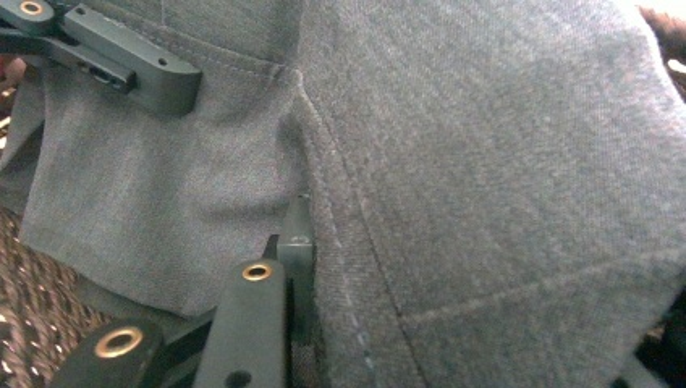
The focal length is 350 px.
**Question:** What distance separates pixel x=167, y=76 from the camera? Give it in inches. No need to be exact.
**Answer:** Depth: 5 inches.

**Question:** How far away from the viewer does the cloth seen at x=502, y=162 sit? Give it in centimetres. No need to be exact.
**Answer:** I'd say 6 centimetres.

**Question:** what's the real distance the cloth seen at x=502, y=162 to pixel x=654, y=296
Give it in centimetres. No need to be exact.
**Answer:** About 3 centimetres apart.

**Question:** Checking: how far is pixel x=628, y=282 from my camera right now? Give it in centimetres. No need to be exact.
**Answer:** 5 centimetres from the camera.

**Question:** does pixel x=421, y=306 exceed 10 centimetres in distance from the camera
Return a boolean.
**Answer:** false

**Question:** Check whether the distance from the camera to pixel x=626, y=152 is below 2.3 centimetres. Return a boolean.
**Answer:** false

